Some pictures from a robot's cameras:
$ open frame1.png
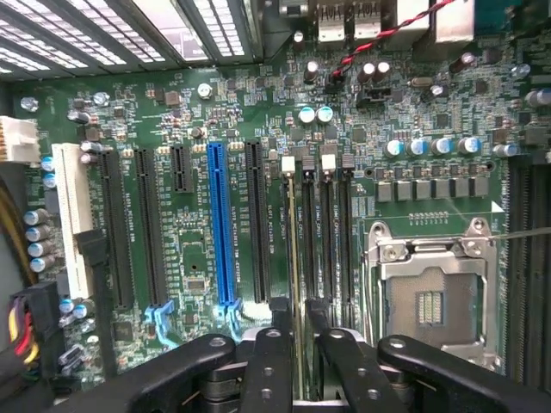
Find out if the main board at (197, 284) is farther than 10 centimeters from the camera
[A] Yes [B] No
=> [A]
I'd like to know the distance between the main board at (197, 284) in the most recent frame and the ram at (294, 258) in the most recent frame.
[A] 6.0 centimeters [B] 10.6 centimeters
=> [A]
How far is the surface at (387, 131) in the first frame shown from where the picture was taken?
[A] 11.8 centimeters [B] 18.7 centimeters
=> [B]
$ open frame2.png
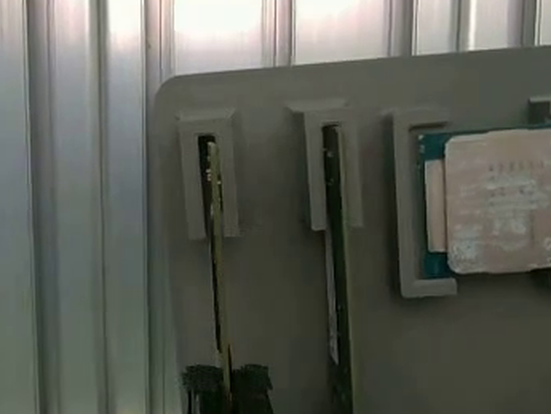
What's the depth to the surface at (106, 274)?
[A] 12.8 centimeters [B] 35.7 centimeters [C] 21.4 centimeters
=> [C]
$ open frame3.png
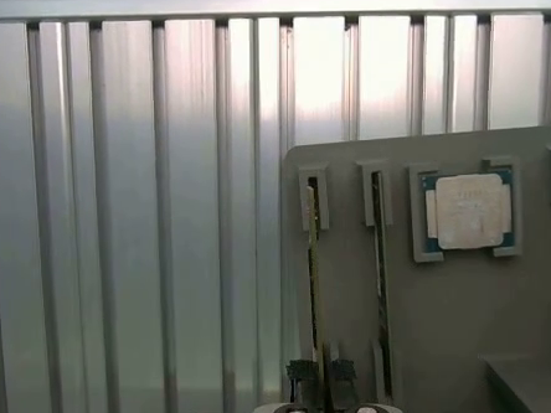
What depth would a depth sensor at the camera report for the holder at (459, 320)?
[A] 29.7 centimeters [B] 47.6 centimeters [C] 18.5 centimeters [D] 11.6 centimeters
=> [A]
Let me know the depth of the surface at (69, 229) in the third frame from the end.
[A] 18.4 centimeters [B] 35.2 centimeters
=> [A]
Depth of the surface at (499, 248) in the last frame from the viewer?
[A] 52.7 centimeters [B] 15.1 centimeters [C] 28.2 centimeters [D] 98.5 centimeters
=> [C]
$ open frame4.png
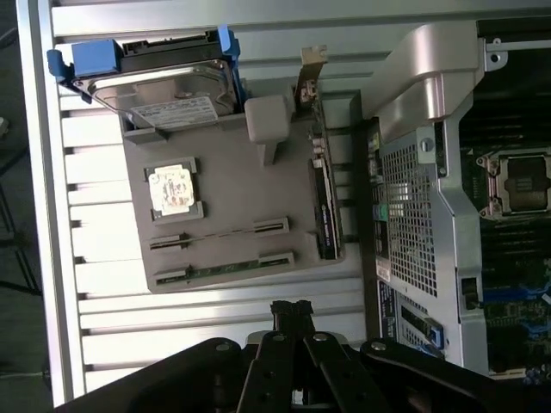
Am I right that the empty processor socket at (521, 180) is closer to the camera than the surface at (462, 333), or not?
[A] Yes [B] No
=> [B]
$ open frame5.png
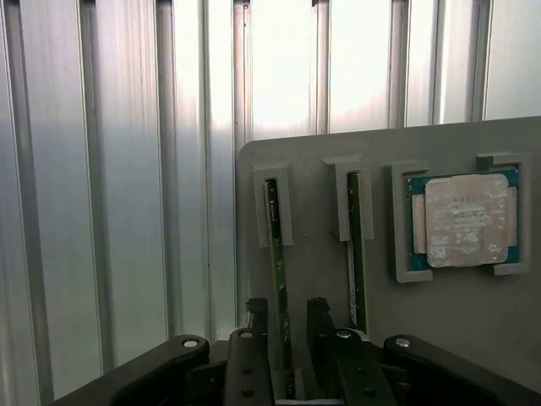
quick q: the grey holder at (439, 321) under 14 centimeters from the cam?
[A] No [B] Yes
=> [A]
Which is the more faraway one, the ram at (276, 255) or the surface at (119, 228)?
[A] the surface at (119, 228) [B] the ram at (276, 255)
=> [A]
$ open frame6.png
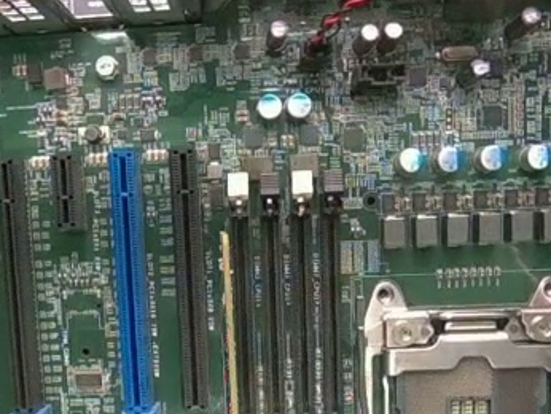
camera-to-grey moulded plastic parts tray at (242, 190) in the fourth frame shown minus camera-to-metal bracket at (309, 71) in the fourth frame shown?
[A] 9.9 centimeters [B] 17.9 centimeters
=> [A]
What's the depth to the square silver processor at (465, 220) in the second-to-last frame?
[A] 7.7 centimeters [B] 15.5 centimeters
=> [B]
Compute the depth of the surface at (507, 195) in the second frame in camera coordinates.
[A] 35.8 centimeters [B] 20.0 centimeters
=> [B]
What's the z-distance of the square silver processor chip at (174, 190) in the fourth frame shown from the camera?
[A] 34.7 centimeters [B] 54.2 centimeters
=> [A]
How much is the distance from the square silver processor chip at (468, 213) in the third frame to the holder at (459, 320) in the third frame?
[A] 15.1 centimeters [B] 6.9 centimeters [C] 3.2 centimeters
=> [B]
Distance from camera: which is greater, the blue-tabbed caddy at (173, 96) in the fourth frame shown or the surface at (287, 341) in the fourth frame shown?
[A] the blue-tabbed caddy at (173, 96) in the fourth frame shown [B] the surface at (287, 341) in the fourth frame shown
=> [A]
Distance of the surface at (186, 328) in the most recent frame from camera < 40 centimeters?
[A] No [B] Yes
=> [B]
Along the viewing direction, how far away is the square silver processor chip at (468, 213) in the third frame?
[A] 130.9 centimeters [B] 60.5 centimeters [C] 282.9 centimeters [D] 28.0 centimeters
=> [D]
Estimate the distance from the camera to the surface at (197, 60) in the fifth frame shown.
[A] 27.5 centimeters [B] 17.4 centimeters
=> [B]
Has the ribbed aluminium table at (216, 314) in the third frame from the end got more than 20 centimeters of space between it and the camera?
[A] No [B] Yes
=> [B]
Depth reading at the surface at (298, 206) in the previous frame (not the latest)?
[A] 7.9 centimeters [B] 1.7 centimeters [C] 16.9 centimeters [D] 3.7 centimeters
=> [C]
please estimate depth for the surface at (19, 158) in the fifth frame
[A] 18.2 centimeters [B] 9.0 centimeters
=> [A]
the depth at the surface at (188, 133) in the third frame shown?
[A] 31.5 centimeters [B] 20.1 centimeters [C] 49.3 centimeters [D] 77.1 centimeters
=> [A]
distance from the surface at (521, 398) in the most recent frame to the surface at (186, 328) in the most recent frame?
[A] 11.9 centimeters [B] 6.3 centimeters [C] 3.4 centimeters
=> [A]
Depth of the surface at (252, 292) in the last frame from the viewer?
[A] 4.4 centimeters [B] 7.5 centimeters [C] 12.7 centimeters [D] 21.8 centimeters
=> [D]
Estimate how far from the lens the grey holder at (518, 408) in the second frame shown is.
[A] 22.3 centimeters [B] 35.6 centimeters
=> [A]
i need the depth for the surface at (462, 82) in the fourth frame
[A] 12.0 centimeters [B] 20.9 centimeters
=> [B]
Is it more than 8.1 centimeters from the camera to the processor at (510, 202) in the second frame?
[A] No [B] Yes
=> [B]
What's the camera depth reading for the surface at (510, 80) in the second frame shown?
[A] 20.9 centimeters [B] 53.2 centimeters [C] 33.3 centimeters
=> [A]
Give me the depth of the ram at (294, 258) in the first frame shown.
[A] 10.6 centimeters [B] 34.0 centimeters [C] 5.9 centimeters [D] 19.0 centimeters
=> [D]
